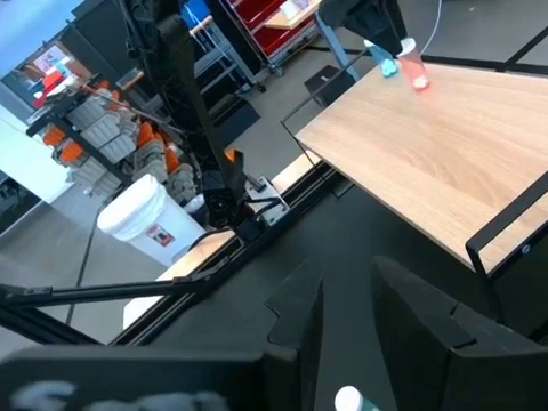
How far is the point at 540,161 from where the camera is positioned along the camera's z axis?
0.898 feet

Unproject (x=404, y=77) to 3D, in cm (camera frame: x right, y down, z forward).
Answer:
(18.4, -18.1, 50.2)

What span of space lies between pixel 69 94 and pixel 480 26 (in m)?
2.80

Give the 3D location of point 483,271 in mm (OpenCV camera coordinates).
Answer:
(144, 45, 239)

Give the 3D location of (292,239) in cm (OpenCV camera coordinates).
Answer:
(3.5, 6.0, 65.6)

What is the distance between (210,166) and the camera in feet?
1.99

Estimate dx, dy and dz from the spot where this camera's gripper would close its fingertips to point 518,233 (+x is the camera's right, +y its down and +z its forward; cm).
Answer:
(15.4, 0.1, 13.8)

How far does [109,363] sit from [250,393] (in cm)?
1.3

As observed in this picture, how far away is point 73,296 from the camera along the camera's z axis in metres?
0.63

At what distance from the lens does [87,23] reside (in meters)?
3.67

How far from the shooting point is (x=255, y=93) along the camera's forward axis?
450.1 cm

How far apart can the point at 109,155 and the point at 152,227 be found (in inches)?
22.71

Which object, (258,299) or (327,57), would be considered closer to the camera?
(258,299)

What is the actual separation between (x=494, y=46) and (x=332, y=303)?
2.44m

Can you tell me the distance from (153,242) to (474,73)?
7.782ft

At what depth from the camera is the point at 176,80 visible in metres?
0.51

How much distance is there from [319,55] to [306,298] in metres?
4.36

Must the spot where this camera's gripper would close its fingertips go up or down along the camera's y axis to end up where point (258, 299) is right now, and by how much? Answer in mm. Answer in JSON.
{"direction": "down", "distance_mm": 134}

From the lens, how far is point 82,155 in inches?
98.76

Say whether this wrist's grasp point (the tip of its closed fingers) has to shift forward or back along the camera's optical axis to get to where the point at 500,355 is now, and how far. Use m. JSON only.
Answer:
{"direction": "back", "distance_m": 0.065}

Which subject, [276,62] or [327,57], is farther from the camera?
[276,62]

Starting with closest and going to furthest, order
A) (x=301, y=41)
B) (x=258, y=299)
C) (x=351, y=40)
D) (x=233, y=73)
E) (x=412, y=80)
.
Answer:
1. (x=412, y=80)
2. (x=258, y=299)
3. (x=351, y=40)
4. (x=233, y=73)
5. (x=301, y=41)

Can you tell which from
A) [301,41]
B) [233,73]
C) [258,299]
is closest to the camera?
[258,299]

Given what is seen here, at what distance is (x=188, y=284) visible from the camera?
68.7cm

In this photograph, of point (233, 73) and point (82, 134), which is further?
point (233, 73)

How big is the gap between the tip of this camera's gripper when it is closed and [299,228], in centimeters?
55.9

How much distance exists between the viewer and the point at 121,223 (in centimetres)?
235.9
